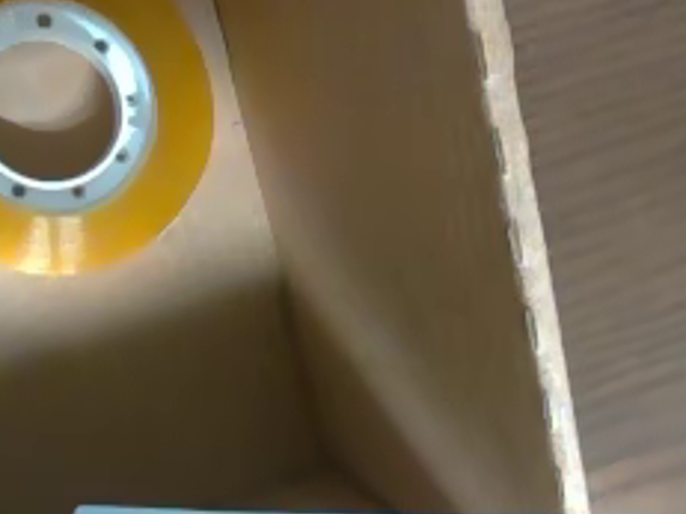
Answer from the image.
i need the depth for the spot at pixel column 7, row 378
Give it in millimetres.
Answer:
approximately 182 mm
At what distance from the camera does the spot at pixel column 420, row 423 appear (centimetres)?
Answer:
approximately 14.8 cm
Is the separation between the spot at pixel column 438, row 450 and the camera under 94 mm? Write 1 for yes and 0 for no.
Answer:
0
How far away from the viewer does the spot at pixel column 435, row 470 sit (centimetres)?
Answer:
approximately 14.6 cm
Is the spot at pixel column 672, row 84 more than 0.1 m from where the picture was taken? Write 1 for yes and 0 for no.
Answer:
1
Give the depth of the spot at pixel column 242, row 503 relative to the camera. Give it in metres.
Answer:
approximately 0.197 m
